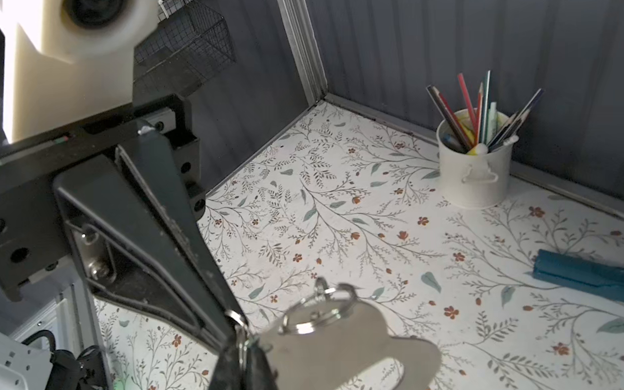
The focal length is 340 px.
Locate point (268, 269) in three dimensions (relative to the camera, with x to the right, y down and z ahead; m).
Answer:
(-0.084, 0.126, 0.611)

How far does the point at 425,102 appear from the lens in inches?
27.82

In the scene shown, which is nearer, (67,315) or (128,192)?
(128,192)

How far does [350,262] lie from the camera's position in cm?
58.2

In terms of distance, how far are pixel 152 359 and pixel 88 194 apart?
55.9 cm

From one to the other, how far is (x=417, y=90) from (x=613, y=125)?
0.28 metres

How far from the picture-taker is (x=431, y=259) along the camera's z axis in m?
0.56

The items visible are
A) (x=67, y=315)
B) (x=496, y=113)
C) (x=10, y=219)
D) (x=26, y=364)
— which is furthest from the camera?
(x=67, y=315)

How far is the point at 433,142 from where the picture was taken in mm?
700

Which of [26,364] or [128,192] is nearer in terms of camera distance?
[128,192]

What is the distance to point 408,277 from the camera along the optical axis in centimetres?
54.5

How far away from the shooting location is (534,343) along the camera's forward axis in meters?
0.46

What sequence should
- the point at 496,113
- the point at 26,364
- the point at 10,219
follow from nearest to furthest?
1. the point at 10,219
2. the point at 26,364
3. the point at 496,113

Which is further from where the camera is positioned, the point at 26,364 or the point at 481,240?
the point at 481,240

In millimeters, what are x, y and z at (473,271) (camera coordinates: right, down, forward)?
(216, 98, 530)

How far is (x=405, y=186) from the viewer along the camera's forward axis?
2.131ft

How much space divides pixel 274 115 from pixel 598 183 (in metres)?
0.61

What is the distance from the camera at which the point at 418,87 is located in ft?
2.28

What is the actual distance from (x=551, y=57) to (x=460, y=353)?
0.37 meters

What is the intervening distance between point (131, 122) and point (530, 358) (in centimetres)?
49.8

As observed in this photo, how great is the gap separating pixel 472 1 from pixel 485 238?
319 millimetres

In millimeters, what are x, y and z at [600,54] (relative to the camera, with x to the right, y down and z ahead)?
(329, -157, 463)

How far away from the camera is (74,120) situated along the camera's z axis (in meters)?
0.12
